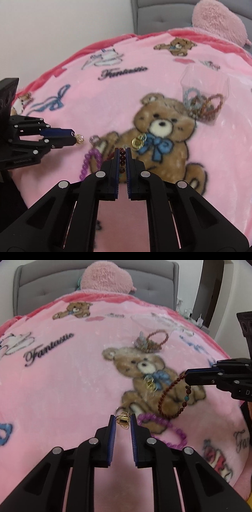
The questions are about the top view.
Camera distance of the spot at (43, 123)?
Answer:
17.7 cm.
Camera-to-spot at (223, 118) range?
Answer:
18.2 cm.
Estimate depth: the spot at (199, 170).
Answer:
14.0 cm.
